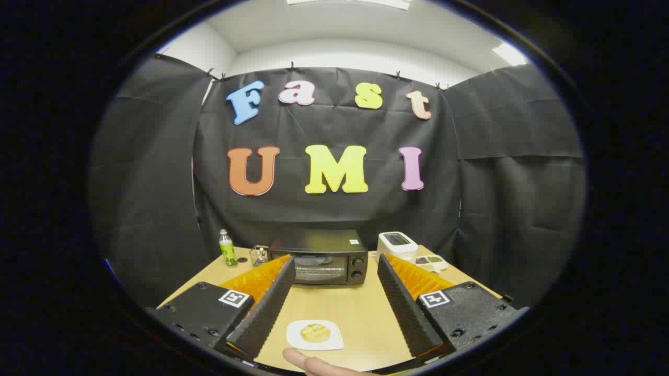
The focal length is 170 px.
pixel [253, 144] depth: 87.9 cm
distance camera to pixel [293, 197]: 88.9 cm
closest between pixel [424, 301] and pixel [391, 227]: pixel [424, 301]
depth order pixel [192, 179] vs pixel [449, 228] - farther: pixel [449, 228]
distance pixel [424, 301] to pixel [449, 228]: 120.2 cm
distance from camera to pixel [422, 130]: 98.2 cm
